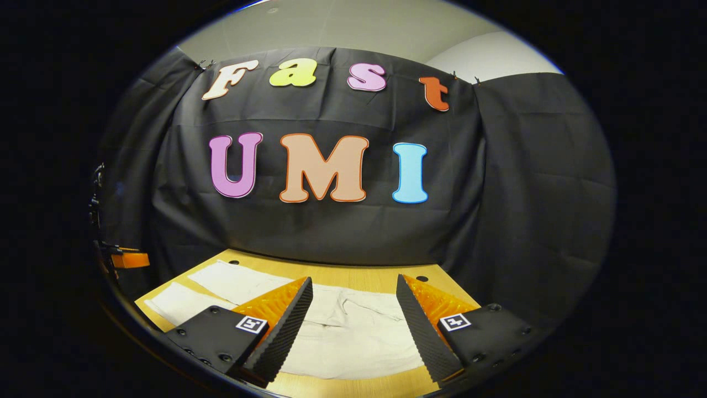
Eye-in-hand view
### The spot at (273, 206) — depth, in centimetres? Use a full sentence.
Measured from the camera, the spot at (273, 206) is 69.9 cm away.

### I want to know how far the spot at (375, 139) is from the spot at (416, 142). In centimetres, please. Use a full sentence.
Going straight from the spot at (375, 139) to the spot at (416, 142) covers 20.0 cm.

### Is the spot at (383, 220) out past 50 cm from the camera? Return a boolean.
True

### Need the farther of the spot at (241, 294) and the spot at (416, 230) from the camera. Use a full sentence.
Of the spot at (241, 294) and the spot at (416, 230), the one sitting further away is the spot at (416, 230).

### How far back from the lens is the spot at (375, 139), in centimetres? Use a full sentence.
As far as I can tell, the spot at (375, 139) is 71.5 cm from the camera.

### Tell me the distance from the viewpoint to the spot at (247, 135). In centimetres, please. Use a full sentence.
The camera sees the spot at (247, 135) at a depth of 63.6 cm.

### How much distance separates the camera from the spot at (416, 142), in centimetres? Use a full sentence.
From where the picture was taken, the spot at (416, 142) is about 74.4 cm away.

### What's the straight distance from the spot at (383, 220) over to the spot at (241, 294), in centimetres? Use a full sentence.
A straight line from the spot at (383, 220) to the spot at (241, 294) would be 65.8 cm long.

